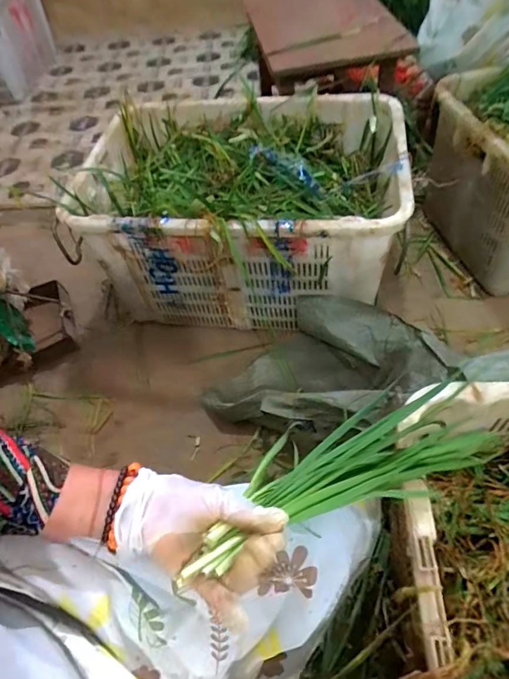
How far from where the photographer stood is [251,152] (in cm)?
105.8

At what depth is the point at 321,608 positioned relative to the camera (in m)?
0.411

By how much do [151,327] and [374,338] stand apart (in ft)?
1.919

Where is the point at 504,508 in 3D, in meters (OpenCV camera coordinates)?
(0.323, 0.217, 0.560)

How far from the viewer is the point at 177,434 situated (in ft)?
3.157

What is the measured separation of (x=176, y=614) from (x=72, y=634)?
91 millimetres

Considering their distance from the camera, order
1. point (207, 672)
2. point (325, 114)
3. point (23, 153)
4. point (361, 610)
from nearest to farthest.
point (207, 672) → point (361, 610) → point (325, 114) → point (23, 153)

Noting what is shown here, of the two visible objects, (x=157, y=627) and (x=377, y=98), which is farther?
(x=377, y=98)

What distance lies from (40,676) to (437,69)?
5.245 ft

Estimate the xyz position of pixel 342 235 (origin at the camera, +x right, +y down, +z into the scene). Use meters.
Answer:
(0.161, -0.190, 0.796)

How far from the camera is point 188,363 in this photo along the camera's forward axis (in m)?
1.087

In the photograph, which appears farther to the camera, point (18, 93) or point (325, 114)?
point (18, 93)

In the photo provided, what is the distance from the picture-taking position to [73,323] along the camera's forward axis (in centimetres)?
118.5

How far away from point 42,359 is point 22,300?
157 mm

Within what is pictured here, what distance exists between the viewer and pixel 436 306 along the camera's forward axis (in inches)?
44.99

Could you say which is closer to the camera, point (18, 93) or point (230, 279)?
point (230, 279)

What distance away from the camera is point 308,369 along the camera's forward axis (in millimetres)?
1031

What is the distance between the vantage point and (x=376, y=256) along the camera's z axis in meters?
0.849

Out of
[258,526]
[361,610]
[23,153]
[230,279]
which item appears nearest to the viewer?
[258,526]

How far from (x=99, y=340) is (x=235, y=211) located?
0.579 metres

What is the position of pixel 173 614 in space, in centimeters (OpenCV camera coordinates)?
(-6.9, 23.3, 36.9)

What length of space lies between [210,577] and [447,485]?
0.398m

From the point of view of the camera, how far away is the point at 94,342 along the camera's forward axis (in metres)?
1.174
